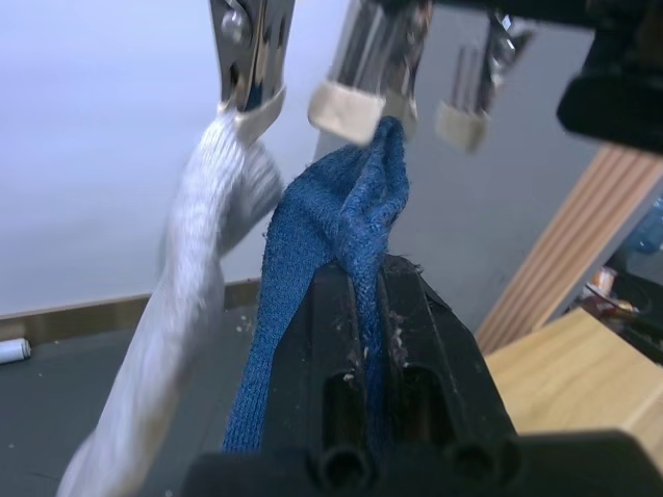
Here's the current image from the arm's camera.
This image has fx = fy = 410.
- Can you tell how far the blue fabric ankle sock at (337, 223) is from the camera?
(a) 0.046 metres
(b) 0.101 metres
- (b)
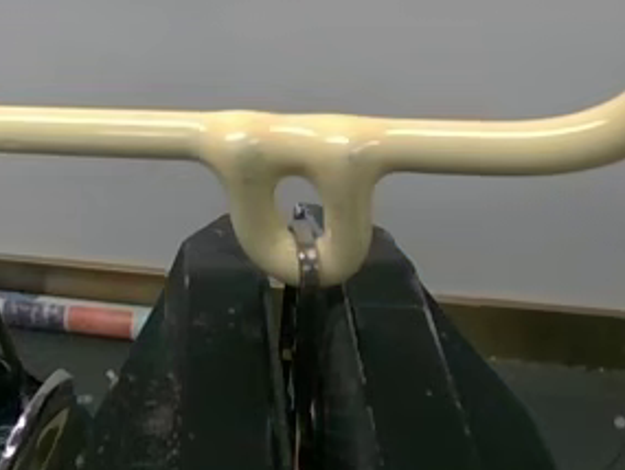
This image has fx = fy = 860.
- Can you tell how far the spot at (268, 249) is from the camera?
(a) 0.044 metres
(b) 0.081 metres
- (b)
